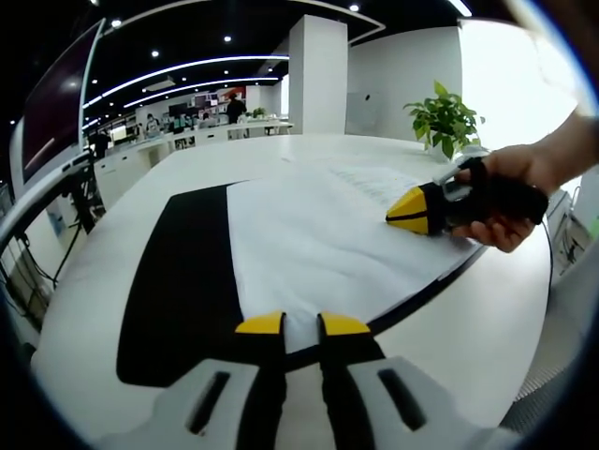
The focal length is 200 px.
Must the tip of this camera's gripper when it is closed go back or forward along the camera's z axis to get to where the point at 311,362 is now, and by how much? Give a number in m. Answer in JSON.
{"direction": "back", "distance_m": 0.019}

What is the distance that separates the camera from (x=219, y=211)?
25.1 cm

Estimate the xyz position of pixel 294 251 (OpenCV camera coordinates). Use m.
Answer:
(-0.007, 0.025, 0.179)

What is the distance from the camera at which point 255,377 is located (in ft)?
0.180

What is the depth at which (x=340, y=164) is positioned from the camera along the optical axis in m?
0.454

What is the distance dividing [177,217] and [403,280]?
0.924 feet

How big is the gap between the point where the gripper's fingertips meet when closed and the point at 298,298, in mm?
21

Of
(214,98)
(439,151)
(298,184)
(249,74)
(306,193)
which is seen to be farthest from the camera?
(249,74)

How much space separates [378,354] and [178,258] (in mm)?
190

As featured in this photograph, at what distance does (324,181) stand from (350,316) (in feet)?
0.788

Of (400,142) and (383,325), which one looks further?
(400,142)

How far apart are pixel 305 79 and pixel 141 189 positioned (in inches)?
107.63

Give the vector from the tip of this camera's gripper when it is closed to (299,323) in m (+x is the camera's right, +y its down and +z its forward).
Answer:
(-0.005, 0.006, 0.001)

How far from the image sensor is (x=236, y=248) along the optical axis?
18.4 centimetres

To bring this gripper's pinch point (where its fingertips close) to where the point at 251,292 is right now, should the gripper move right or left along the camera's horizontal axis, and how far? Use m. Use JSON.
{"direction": "left", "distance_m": 0.042}

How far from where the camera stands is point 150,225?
0.222 meters

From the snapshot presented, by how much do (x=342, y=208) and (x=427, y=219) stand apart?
105mm

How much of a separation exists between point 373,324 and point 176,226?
0.246m

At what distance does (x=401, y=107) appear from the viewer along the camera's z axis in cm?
226.1

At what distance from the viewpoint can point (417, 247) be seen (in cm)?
17.2

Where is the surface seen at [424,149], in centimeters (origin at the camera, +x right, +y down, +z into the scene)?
(70.1, -42.8, 90.8)

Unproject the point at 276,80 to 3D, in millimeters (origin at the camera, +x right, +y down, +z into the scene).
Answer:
(-865, -4974, 5432)

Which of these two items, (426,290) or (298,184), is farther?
(298,184)

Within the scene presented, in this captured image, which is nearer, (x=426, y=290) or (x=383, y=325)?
(x=383, y=325)

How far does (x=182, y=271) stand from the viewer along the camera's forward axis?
15.5 cm

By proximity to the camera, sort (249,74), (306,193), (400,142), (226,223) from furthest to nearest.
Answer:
(249,74)
(400,142)
(306,193)
(226,223)

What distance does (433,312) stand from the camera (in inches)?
4.66
